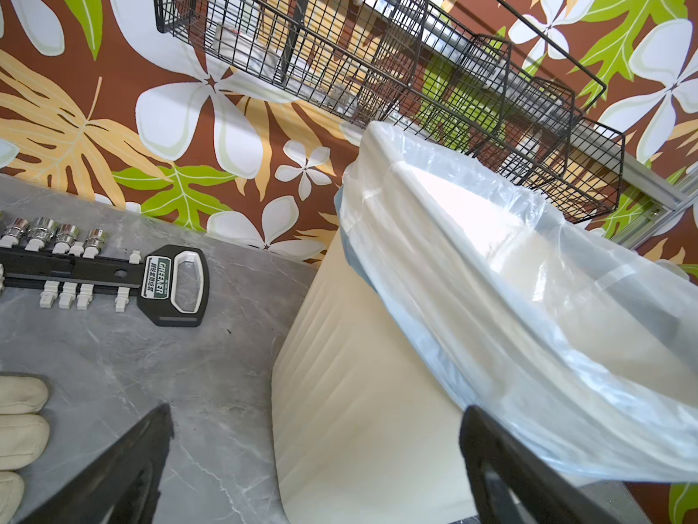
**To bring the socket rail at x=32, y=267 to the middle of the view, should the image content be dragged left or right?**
right

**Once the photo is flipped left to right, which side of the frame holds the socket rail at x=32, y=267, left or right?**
right

